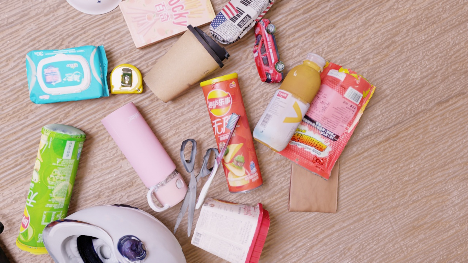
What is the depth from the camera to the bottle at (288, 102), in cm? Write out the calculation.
Edge pixels: (318, 55), (266, 145)
Actual span across the view ≈ 19.3 cm
Span in the image = √((318 − 266)² + (145 − 55)²) = 104 px
Focal length ≈ 340 px
Depth = focal length × actual span / span in the image = 340 × 19.3 / 104 = 63.1 cm
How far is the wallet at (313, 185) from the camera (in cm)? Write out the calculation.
Edge pixels: (336, 162), (336, 211)
Actual span across the view ≈ 10.1 cm
Span in the image = 211 − 162 = 49 px
Depth = focal length × actual span / span in the image = 340 × 10.1 / 49 = 70.1 cm
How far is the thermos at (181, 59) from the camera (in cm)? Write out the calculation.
Edge pixels: (211, 38), (158, 98)
Actual span across the view ≈ 14.3 cm
Span in the image = √((211 − 158)² + (98 − 38)²) = 80 px
Depth = focal length × actual span / span in the image = 340 × 14.3 / 80 = 60.8 cm
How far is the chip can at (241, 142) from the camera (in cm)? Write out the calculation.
Edge pixels: (218, 76), (248, 191)
Actual span across the view ≈ 22.1 cm
Span in the image = √((248 − 218)² + (191 − 76)²) = 119 px
Depth = focal length × actual span / span in the image = 340 × 22.1 / 119 = 63.1 cm
